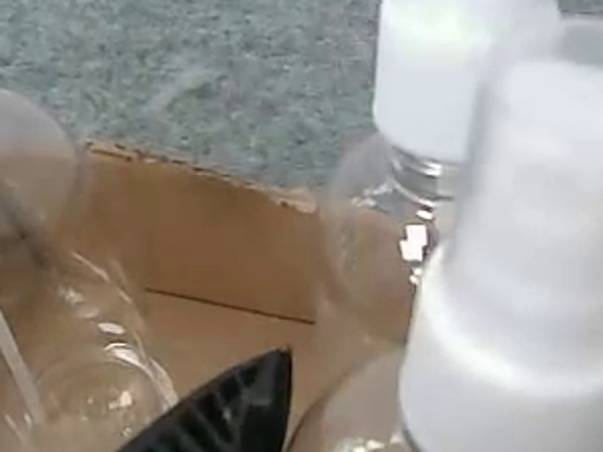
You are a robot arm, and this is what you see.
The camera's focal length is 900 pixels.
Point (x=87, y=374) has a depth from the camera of 23.9 cm.
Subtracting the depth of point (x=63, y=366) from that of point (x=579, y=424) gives -15.0 cm.
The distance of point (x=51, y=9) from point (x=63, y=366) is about 16.4 cm.
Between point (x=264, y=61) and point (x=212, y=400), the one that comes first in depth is point (x=212, y=400).
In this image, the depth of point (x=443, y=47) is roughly 11.5 cm.
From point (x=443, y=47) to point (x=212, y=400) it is 5.3 cm.
